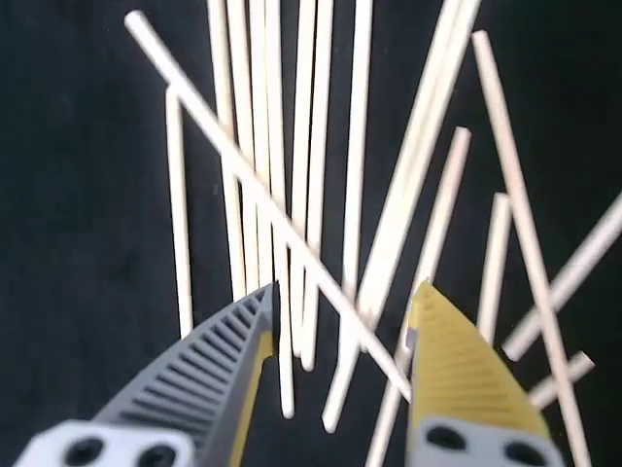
depth from camera for the surface at column 118, row 95
Use cm.

Maybe 17.2 cm.

Looking at this photo, what's the depth of the surface at column 508, row 102 (cm)?

The depth is 16.7 cm.

checking depth order, the surface at column 151, row 180 or the surface at column 289, row 437 nearer the camera?

That would be the surface at column 151, row 180.

What's the camera's distance to the surface at column 342, row 106 (cm)?

It's roughly 17.0 cm from the lens.

I need the actual distance from the surface at column 342, row 106 to the surface at column 293, row 179, not the on-screen one. Use cm.

They're about 3.4 cm apart.

Check whether the distance from the camera to the surface at column 30, row 150 exceeds 10 cm. (yes/no)

yes

The surface at column 293, row 179 — depth (cm)?

17.7 cm.

How far is the surface at column 118, row 95 located from the surface at column 30, row 150 (cm)?

About 4.4 cm, straight-line.

